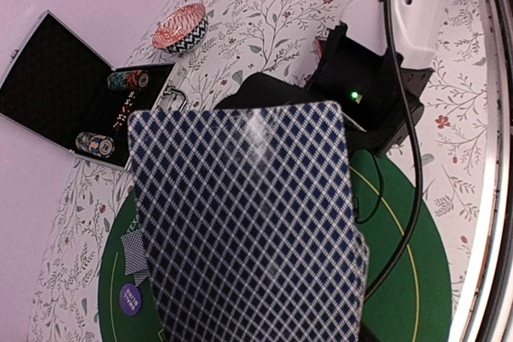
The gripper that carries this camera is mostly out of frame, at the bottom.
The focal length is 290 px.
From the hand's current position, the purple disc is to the left.
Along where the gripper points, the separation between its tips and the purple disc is 19.9 cm.
